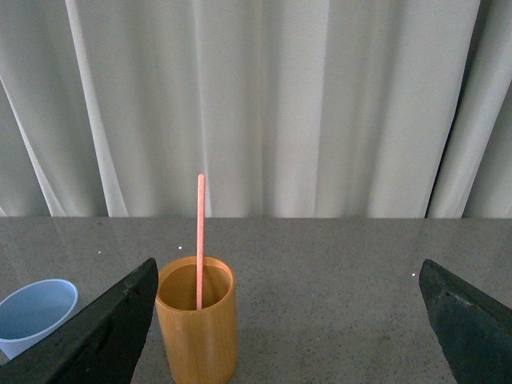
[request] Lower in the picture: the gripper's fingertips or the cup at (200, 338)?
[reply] the cup at (200, 338)
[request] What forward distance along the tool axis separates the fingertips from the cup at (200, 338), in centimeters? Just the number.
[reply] 11.8
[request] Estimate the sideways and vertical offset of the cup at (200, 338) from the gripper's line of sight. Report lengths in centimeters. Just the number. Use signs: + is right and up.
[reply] [-6.1, -20.0]
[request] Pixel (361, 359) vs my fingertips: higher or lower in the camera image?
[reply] lower
